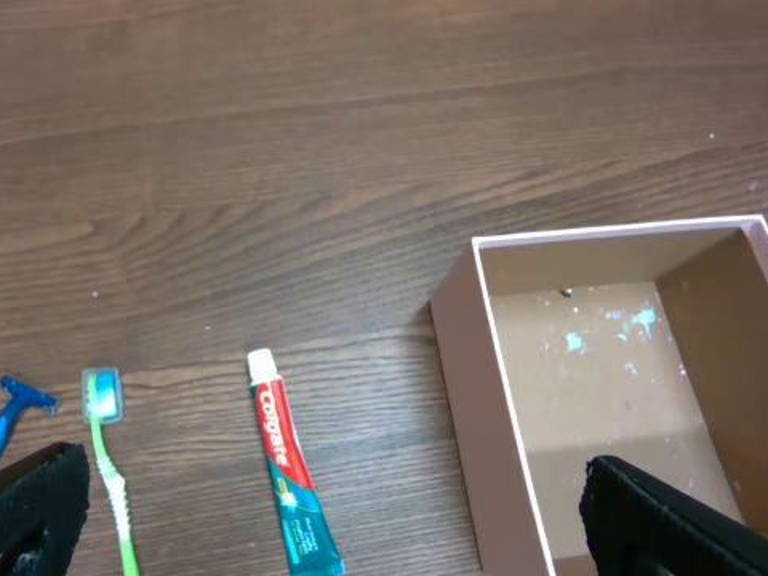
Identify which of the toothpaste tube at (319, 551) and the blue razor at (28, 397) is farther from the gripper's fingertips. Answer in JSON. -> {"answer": "blue razor"}
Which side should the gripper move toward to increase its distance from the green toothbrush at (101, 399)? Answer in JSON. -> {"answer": "right"}
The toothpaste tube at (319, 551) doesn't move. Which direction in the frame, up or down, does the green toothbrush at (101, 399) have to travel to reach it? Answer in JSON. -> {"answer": "down"}
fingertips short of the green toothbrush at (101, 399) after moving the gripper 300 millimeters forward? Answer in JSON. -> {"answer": false}
